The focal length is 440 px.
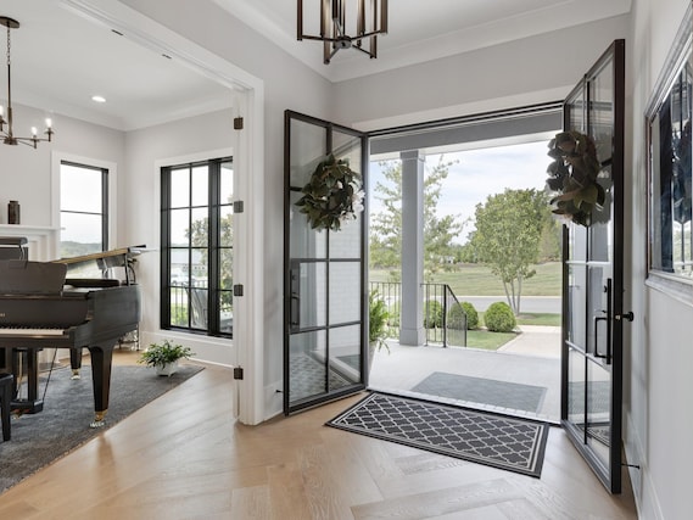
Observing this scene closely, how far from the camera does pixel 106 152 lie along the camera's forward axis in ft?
18.9

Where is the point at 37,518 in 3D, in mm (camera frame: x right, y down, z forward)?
(-1455, 1216, 2122)

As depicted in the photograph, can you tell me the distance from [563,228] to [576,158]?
29.5 inches

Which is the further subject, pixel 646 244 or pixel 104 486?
pixel 104 486

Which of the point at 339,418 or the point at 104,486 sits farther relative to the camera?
the point at 339,418

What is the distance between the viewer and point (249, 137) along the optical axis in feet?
10.7

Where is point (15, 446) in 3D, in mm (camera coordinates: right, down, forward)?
(-2125, 1197, 2898)

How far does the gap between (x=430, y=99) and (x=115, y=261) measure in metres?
3.82

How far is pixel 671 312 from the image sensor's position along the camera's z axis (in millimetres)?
1546

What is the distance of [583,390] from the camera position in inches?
106

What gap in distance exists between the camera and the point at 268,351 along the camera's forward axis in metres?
3.46

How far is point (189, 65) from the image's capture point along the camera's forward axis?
2811 millimetres

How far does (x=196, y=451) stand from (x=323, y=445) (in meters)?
0.80

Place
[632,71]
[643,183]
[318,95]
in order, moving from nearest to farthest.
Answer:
[643,183] → [632,71] → [318,95]

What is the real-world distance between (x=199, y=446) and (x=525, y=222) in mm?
8327

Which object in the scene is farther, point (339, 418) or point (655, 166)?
point (339, 418)

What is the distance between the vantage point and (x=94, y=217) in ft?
18.8

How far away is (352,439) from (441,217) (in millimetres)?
7768

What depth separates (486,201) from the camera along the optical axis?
31.7ft

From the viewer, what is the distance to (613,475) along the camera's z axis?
2.23 metres

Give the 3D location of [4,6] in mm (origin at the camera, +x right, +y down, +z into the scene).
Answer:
(-2412, -1787, 3187)

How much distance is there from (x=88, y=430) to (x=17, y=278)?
1189mm

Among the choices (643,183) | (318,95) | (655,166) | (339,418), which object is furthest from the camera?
(318,95)
